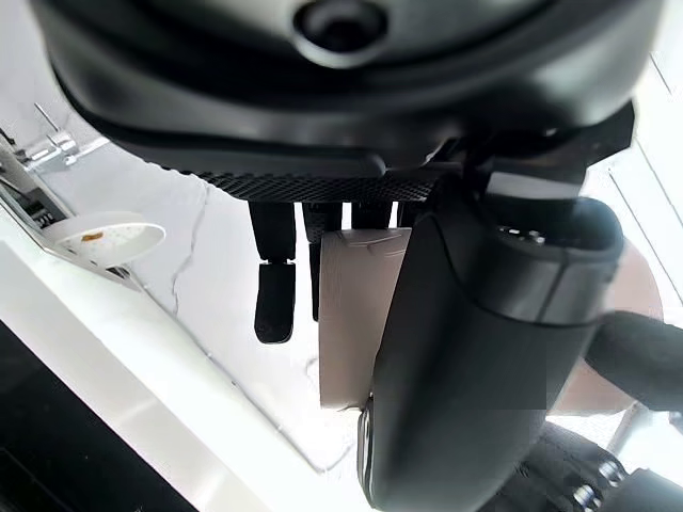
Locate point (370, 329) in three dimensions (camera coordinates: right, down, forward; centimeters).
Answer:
(0.4, 1.8, 9.9)

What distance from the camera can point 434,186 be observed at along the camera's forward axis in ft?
0.211

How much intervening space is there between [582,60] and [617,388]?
9.8 cm

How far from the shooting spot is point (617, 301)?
0.096 meters

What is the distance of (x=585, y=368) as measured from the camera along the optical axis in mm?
96

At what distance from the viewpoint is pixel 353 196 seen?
0.092 m

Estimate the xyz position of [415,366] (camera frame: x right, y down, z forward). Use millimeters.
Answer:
(12, 20, 65)

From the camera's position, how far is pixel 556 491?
0.139 metres

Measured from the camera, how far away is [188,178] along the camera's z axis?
731 millimetres

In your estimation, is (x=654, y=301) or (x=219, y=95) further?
(x=654, y=301)

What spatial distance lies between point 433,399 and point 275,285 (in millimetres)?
101

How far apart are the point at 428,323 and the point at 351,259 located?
2.02 inches

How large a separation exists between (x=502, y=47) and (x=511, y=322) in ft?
0.127

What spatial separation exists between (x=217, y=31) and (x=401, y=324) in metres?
0.057

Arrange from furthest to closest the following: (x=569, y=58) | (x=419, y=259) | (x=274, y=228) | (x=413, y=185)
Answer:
(x=274, y=228), (x=413, y=185), (x=419, y=259), (x=569, y=58)

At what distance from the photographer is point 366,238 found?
0.378ft

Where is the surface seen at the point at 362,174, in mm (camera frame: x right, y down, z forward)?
(1, -18, 61)

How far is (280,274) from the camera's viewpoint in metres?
0.150

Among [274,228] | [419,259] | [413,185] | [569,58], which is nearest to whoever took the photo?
[569,58]

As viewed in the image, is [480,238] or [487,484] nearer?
[480,238]

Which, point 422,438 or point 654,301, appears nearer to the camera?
point 422,438

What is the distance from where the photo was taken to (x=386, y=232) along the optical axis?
12.0 centimetres

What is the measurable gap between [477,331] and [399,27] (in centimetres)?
4.5
